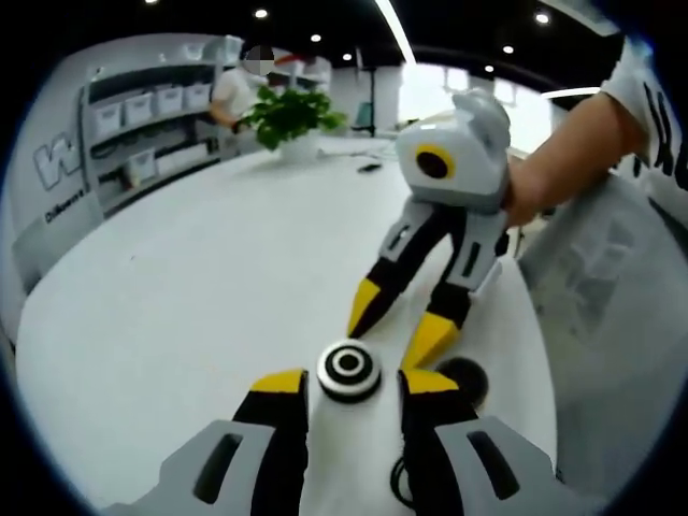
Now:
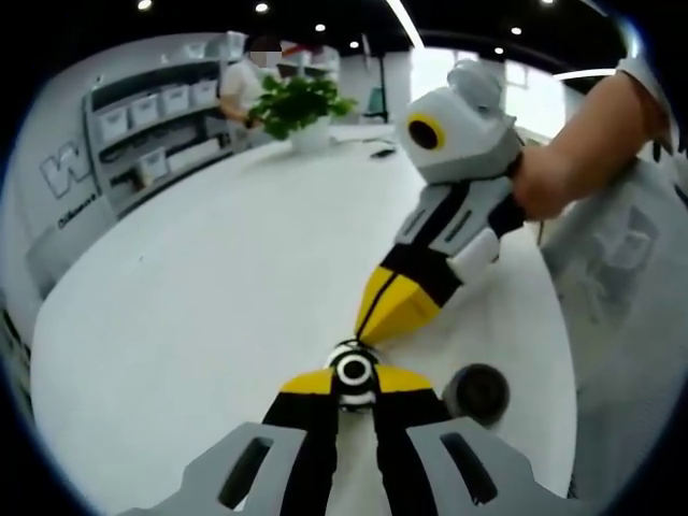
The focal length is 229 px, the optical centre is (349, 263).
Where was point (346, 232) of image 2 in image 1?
[335, 242]
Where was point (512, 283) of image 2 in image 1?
[488, 290]
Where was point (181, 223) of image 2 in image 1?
[172, 225]
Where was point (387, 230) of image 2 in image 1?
[372, 243]
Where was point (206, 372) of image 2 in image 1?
[203, 367]
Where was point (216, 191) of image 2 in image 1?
[206, 197]
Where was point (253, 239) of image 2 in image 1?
[245, 244]
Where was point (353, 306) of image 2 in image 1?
[342, 308]
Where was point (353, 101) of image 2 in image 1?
[343, 115]
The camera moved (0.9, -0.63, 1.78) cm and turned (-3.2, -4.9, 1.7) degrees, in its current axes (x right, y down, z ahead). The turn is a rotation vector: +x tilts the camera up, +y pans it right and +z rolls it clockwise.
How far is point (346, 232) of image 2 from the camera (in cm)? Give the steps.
Same point in image 1: (335, 242)
Lens distortion: small
With the camera's turn undone = (335, 242) rotated by (3.2, 4.9, -1.7) degrees = (354, 229)
Parallax in x = 354 - 346 = 8 px, too small to triangulate
Depth ~ 27.6 cm
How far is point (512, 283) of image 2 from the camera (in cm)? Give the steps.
Same point in image 1: (488, 290)
Lens distortion: too large to triangulate
Depth ~ 18.6 cm
